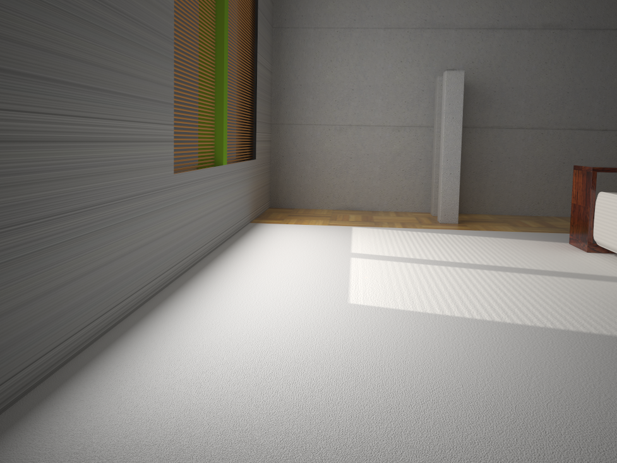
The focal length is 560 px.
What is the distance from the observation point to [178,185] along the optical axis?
11.4 feet

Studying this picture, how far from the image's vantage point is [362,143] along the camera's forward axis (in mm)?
7069

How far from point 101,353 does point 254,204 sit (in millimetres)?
3931

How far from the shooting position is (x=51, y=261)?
2064 millimetres

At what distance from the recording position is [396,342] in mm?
2528

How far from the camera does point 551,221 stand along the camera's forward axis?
6560 mm

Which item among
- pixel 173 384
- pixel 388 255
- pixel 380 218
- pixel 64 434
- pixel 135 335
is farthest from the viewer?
pixel 380 218

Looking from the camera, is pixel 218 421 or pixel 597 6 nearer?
pixel 218 421

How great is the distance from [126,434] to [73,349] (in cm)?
69

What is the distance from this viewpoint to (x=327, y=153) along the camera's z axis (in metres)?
7.13

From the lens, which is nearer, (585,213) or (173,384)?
(173,384)

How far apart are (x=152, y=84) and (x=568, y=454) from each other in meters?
2.49

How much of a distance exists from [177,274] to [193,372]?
1461mm

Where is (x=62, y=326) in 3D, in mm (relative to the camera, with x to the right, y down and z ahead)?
(-941, 360, 2174)

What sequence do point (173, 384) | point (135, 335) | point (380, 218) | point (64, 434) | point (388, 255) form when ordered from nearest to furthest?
point (64, 434), point (173, 384), point (135, 335), point (388, 255), point (380, 218)

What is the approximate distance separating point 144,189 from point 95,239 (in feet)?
1.94

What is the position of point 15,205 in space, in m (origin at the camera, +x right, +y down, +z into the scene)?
(-0.95, -0.08, 1.82)

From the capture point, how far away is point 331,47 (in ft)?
22.7

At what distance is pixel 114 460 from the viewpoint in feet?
5.23

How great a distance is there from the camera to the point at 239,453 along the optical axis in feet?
5.37

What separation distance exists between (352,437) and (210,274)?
2126 millimetres

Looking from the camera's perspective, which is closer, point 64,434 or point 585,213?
point 64,434

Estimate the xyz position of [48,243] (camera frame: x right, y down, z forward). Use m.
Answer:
(-0.94, 0.04, 2.03)
